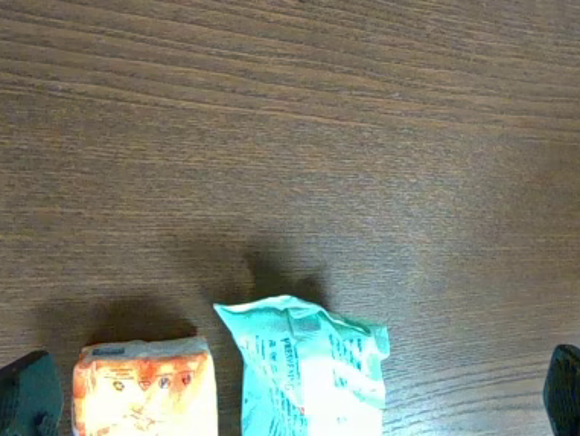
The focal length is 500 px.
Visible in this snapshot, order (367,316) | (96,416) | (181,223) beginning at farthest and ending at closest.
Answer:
(367,316) → (181,223) → (96,416)

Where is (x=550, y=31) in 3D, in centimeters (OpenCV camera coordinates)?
(14.4, -10.3, 26.4)

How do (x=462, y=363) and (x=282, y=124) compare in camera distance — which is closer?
(x=282, y=124)

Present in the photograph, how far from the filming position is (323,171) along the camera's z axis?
0.233 m

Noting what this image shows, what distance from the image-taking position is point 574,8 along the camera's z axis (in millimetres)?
267

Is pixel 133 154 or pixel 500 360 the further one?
pixel 500 360

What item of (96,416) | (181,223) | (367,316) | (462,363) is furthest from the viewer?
(462,363)

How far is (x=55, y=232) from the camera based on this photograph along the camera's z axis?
0.200 meters

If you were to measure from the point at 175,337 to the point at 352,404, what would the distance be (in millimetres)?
81

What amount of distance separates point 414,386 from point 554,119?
0.551 ft

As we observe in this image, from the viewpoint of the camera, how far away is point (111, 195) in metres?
0.205

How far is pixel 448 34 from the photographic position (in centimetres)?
24.4

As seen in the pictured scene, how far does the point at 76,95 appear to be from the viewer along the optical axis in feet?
0.643

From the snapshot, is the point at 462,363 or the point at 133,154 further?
the point at 462,363

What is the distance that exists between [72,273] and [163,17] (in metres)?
0.111

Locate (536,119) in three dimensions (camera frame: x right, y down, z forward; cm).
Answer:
(13.8, -5.5, 26.8)

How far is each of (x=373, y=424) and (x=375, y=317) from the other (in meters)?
0.056

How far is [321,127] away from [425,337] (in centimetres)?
12.5

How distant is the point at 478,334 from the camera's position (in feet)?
0.901

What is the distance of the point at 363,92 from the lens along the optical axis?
23.4 cm

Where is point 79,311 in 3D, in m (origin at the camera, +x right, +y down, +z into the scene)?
(-0.086, 0.038, 0.207)

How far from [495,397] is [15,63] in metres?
0.292

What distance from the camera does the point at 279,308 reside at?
7.88 inches
